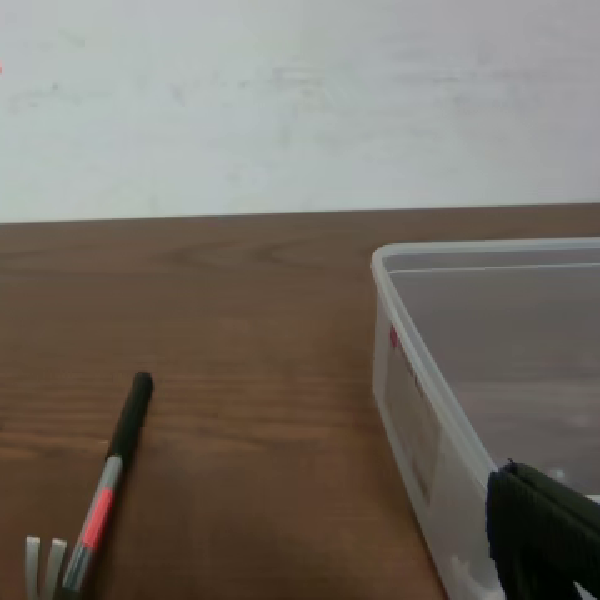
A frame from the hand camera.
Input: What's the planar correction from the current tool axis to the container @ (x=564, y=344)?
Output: Right by 22.6 centimeters; down by 10.9 centimeters
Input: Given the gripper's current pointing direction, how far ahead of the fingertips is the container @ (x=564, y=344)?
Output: 23.5 centimeters
